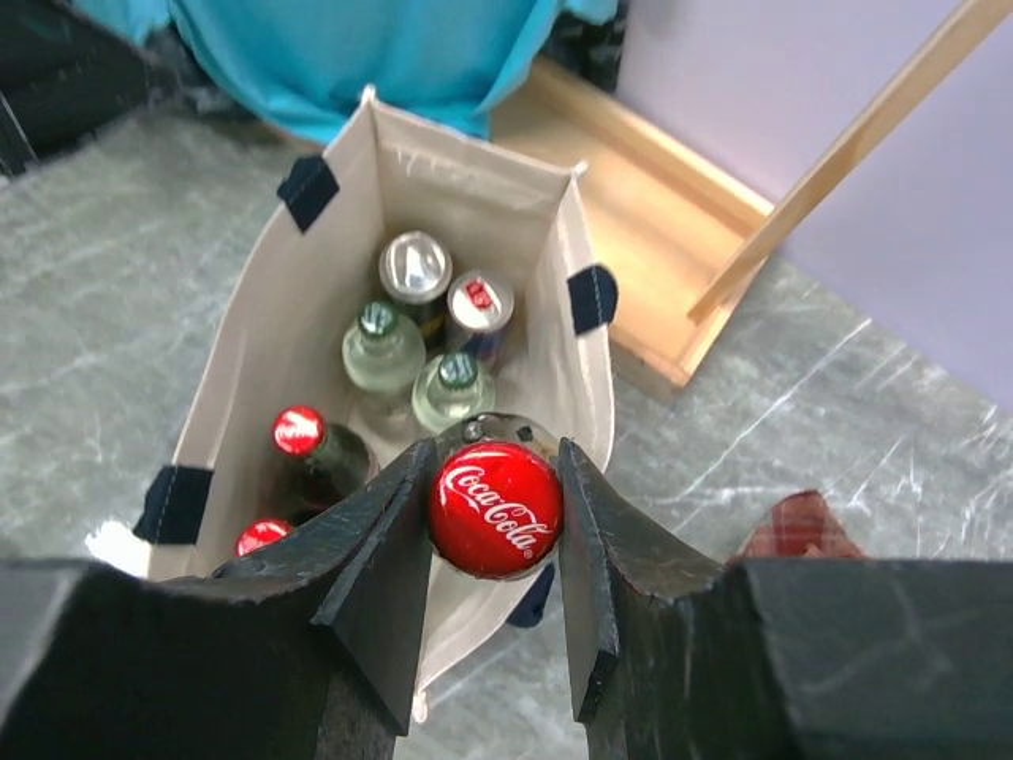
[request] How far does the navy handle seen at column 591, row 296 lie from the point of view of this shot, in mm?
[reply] 358 mm
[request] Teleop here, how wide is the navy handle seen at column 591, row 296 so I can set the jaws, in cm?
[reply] 2.8 cm
